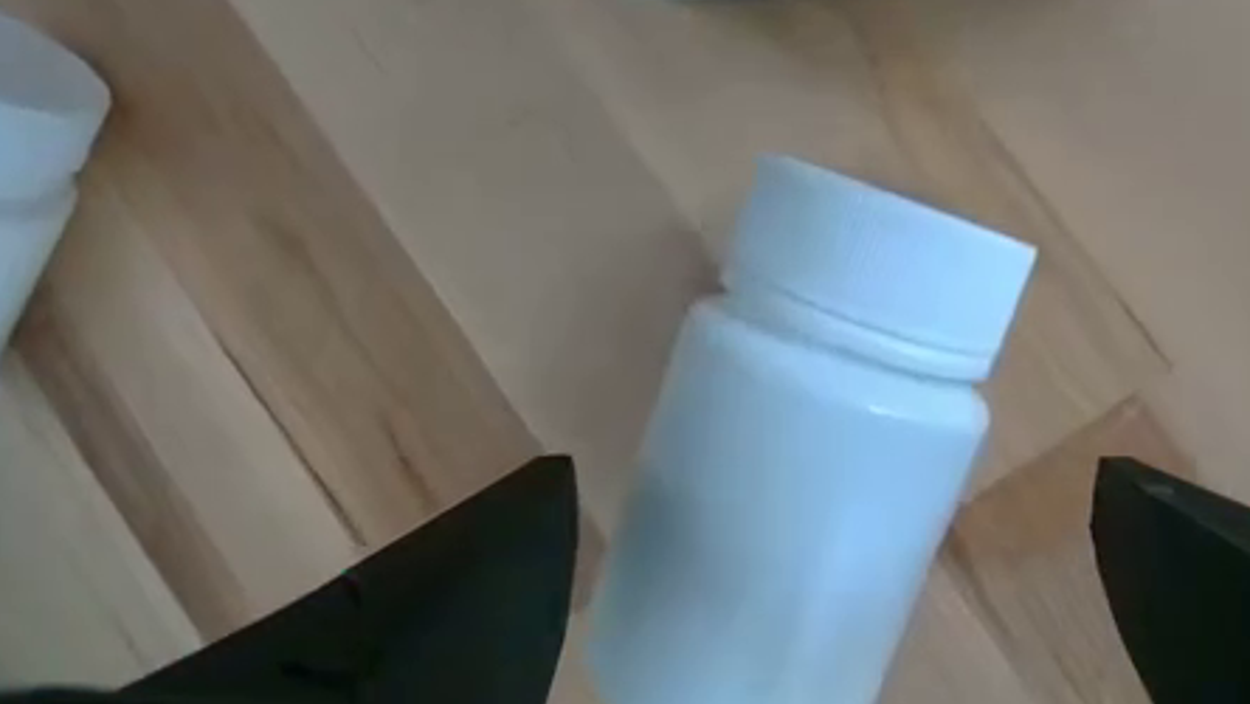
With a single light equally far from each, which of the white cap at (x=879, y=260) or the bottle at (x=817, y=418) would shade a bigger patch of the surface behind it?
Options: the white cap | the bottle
the bottle
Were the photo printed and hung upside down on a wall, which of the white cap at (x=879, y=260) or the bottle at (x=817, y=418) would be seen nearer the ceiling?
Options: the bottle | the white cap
the bottle
